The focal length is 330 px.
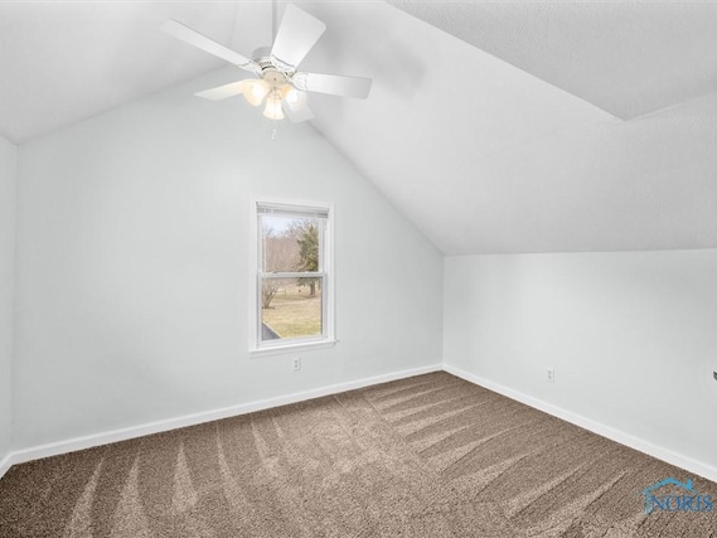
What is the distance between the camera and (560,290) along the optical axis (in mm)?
2829

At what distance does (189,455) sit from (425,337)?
2.64 metres

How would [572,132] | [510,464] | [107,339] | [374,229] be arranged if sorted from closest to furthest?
[572,132] → [510,464] → [107,339] → [374,229]

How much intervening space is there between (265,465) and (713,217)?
10.4 ft

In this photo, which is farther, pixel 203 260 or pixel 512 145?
pixel 203 260

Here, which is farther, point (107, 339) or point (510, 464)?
point (107, 339)

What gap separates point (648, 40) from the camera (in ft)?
3.25

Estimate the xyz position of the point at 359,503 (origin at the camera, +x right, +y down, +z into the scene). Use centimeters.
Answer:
(1, 133, 186)

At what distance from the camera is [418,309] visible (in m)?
3.95

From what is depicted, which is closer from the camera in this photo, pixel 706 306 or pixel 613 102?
pixel 613 102

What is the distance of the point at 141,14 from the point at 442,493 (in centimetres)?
301

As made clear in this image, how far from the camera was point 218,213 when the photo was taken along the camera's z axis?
9.55 ft

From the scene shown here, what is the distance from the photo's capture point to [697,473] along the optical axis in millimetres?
1977

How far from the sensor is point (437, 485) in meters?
1.98

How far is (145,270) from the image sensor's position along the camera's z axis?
2.66 meters

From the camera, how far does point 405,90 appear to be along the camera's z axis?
219cm

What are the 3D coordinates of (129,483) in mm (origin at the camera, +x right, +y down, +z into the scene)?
(-1409, 1324, 2102)

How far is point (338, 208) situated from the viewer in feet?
11.3

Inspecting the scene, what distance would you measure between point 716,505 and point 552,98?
242 centimetres

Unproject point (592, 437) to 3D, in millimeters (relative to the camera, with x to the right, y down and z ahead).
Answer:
(1826, 1311, 2444)

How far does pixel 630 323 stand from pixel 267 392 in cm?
310

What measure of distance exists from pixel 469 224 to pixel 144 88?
292 cm

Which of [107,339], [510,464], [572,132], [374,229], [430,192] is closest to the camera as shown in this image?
[572,132]
